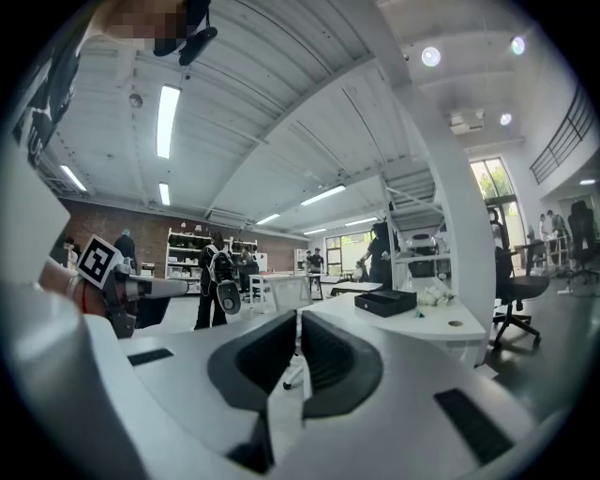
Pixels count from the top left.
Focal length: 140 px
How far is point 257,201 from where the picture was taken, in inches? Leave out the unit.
160.5
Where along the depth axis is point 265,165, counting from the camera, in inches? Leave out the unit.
103.0
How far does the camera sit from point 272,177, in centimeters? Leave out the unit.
302.2
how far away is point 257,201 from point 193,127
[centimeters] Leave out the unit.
266.1
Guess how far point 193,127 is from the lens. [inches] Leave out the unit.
58.7
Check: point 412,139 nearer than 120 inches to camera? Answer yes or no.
Yes
